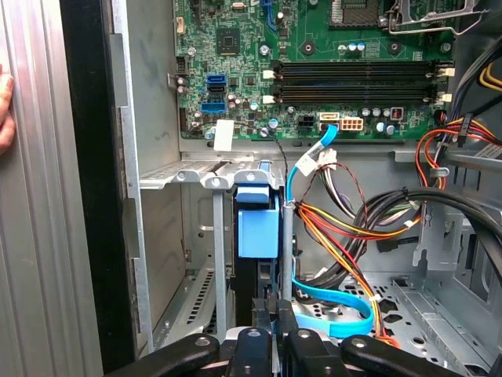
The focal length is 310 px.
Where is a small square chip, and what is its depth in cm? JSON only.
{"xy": [227, 35], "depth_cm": 27.8}
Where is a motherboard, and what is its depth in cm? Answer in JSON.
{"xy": [286, 68], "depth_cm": 27.6}
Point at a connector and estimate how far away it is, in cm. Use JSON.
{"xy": [351, 123], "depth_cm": 27.7}
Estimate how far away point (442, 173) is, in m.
0.26
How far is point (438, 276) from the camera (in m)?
0.29
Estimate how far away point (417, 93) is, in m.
0.27
